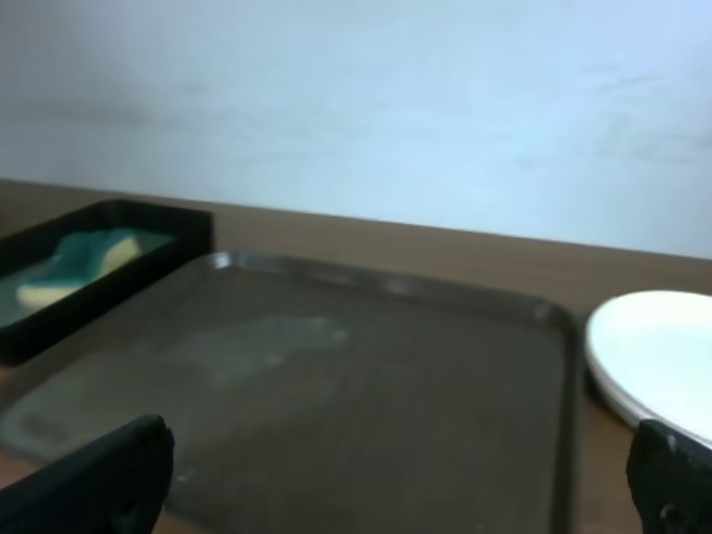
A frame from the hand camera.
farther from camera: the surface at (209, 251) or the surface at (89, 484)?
The surface at (209, 251)
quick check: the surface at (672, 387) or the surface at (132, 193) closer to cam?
The surface at (672, 387)
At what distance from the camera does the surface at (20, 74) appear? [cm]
81.3 centimeters
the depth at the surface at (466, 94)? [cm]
55.7 centimeters
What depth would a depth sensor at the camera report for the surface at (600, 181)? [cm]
54.0 centimeters
